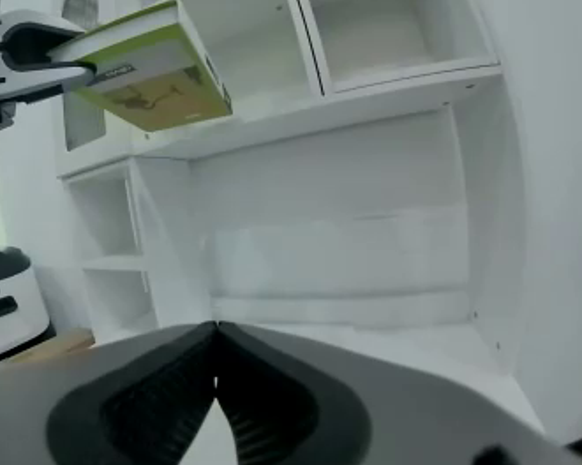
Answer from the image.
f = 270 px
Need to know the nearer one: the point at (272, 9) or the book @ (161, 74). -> the book @ (161, 74)
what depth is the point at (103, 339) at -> 65.9 cm
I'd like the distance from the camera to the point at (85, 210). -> 61.7 cm
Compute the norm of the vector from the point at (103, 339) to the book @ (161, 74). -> 78.5 cm
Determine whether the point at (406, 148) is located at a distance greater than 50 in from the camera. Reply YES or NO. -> NO
